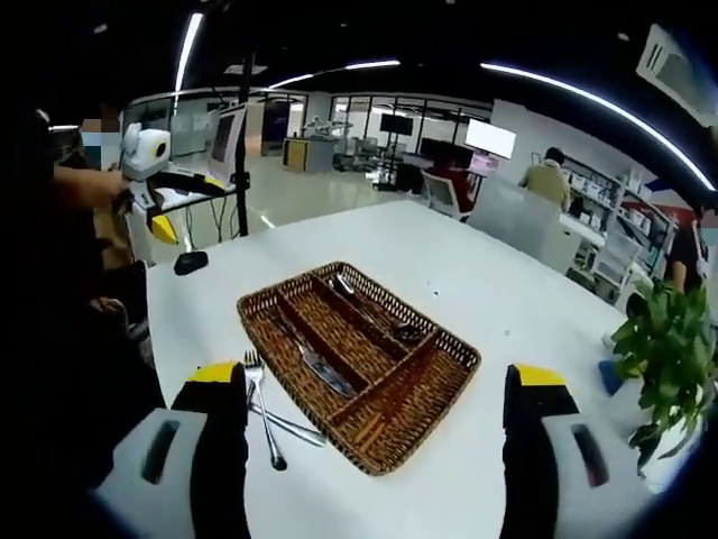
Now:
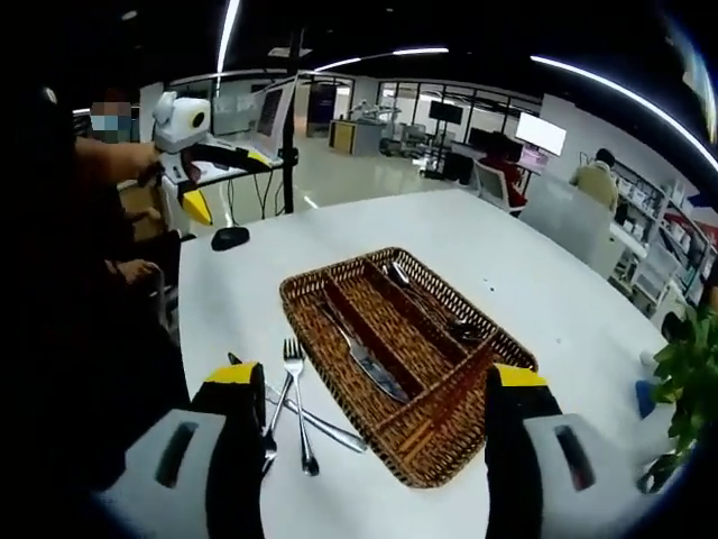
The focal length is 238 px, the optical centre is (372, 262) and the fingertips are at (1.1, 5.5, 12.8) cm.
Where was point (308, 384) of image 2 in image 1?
[269, 388]
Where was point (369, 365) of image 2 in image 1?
[320, 368]
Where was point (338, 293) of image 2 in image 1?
[288, 306]
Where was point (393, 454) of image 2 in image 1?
[348, 445]
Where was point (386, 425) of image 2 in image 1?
[338, 418]
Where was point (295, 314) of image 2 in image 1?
[252, 328]
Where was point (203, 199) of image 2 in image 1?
[169, 221]
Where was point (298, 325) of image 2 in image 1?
[256, 336]
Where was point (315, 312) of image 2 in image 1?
[271, 325]
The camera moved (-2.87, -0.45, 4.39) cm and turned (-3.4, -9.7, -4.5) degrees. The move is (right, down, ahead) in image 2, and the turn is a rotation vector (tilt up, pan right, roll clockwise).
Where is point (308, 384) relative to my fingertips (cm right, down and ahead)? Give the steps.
In image 1: (269, 388)
Lens distortion: too large to triangulate
Estimated depth ≈ 27.9 cm
Right of the camera ≈ -8.5 cm
Down from the camera ≈ 16.3 cm
Offset = (right, down, depth) − fingertips = (-8.5, 16.3, 27.9) − (1.1, 5.5, 12.8) = (-9.6, 10.8, 15.1) cm
Between the fingers? no
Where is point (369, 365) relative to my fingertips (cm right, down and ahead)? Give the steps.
In image 1: (320, 368)
Lens distortion: too large to triangulate
Estimated depth ≈ 30.6 cm
Right of the camera ≈ -0.4 cm
Down from the camera ≈ 14.3 cm
Offset = (right, down, depth) − fingertips = (-0.4, 14.3, 30.6) − (1.1, 5.5, 12.8) = (-1.5, 8.8, 17.8) cm
Between the fingers? no
